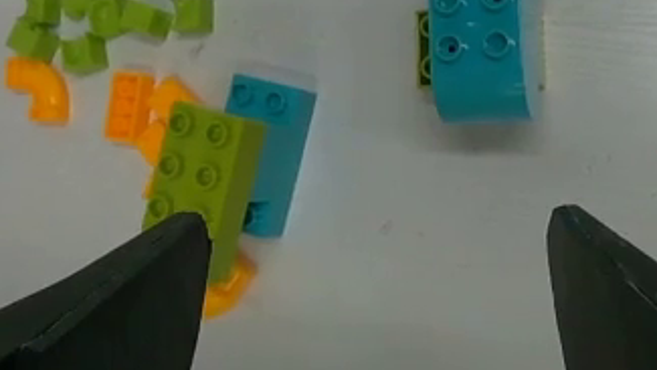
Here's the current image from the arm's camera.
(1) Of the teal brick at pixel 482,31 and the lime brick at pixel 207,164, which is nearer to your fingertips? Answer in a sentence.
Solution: The teal brick is the closer one.
